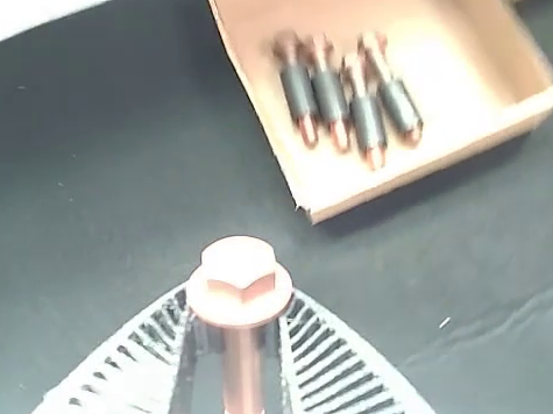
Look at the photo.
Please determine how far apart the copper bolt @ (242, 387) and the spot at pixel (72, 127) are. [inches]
I get 10 inches.
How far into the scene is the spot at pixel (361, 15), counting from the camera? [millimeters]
Somewhere near 360 millimeters.
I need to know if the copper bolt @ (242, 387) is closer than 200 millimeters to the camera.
Yep
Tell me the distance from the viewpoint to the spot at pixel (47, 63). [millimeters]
358 millimeters.
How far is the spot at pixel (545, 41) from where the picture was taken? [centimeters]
I'd estimate 35 centimeters.
